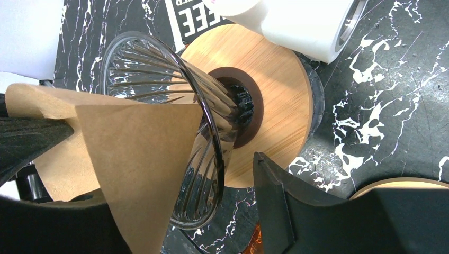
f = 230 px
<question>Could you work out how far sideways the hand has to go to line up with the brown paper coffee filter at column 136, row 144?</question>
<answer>Approximately 20 millimetres left.</answer>
